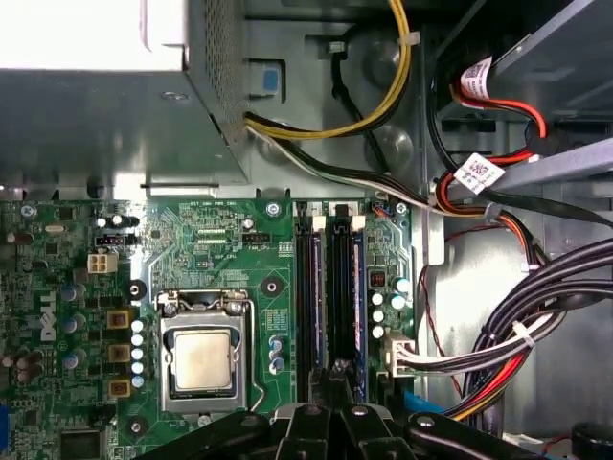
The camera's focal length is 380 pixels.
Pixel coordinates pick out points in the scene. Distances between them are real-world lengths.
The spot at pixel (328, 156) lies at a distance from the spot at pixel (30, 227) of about 0.170 m.
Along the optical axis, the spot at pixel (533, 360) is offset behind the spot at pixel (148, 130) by 0.132 m.
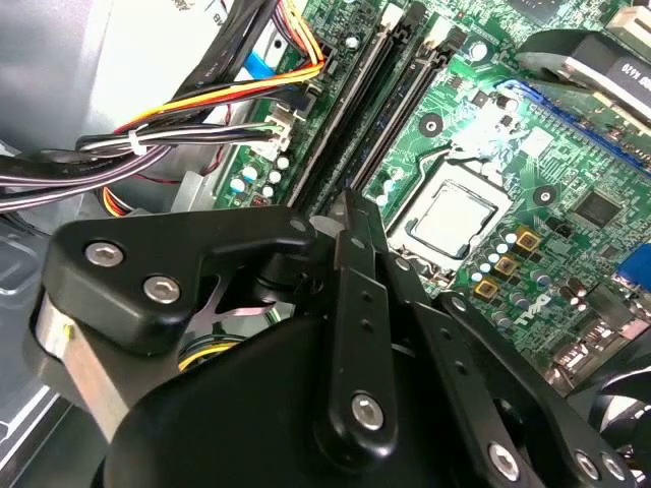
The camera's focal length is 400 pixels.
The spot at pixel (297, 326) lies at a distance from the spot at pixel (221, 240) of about 0.028 m.
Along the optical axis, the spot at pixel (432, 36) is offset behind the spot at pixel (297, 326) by 0.083 m.
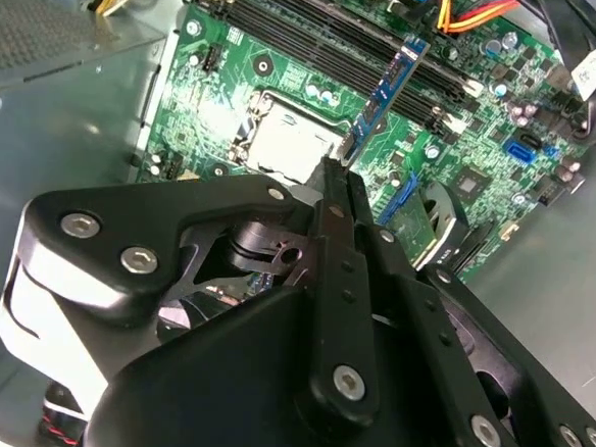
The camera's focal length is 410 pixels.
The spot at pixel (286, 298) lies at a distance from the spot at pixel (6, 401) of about 0.179 m.
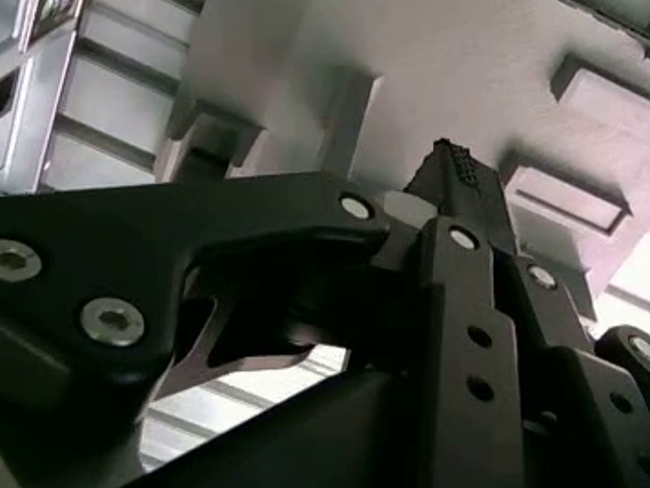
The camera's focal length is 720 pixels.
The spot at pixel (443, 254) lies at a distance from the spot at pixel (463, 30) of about 0.191 m.
